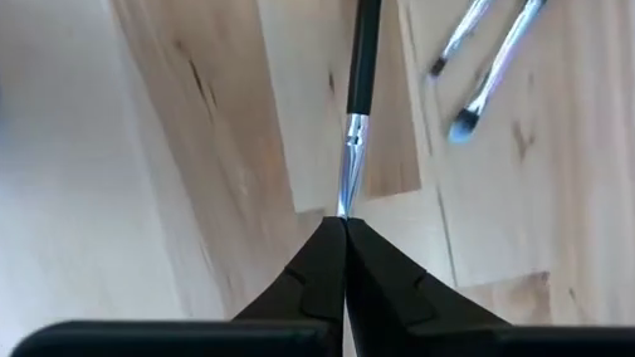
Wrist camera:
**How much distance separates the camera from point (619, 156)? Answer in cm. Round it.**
Depth: 15 centimetres.

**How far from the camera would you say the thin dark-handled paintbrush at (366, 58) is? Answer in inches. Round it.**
Its depth is about 5 inches.

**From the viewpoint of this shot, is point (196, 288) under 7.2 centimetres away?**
no

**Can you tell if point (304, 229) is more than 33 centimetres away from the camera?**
no

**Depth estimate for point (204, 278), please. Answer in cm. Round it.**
Somewhere near 14 centimetres.

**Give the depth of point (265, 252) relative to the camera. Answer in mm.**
Somewhere near 137 millimetres.

